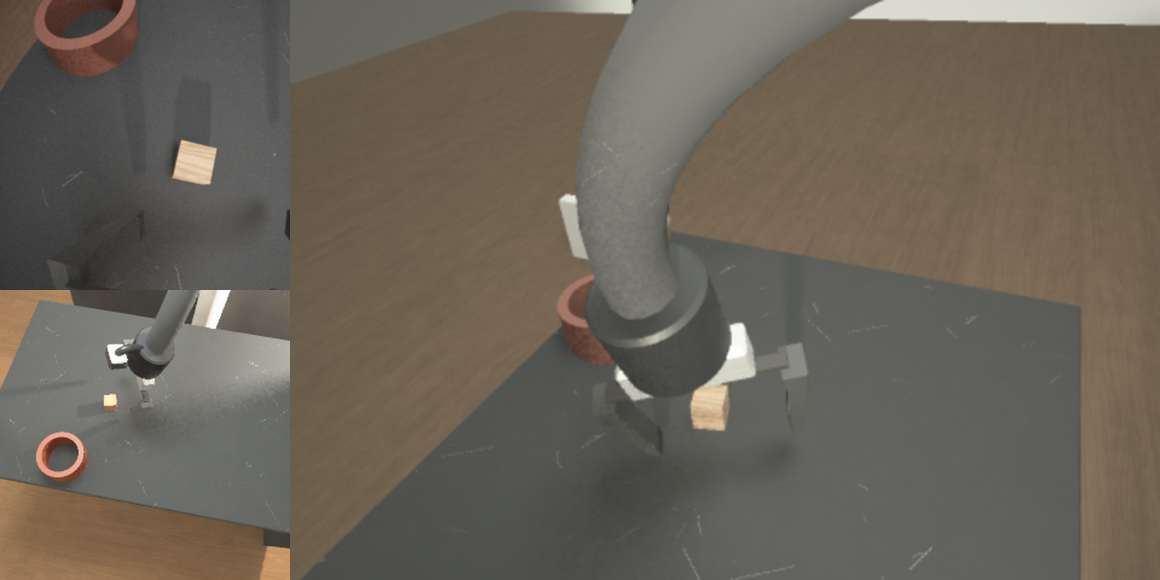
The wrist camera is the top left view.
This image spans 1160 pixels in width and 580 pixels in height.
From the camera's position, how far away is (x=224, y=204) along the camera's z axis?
191mm

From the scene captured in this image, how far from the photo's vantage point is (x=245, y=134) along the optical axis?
0.660 ft

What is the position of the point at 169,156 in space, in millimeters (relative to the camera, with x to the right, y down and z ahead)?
(21, 10, 202)

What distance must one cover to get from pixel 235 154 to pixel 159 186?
2.88 inches

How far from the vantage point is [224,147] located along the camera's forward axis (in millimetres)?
201

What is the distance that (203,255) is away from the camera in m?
0.18

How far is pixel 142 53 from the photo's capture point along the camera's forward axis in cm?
22.2

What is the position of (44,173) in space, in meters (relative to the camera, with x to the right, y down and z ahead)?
(-0.096, 0.027, 0.207)

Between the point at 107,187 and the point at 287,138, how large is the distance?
176 mm

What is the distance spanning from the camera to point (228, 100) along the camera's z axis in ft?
0.68

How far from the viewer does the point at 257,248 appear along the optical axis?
18.2cm

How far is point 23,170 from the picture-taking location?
20.9 centimetres

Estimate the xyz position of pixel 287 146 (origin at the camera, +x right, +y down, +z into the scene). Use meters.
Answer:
(0.137, 0.003, 0.196)

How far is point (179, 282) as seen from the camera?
0.18m
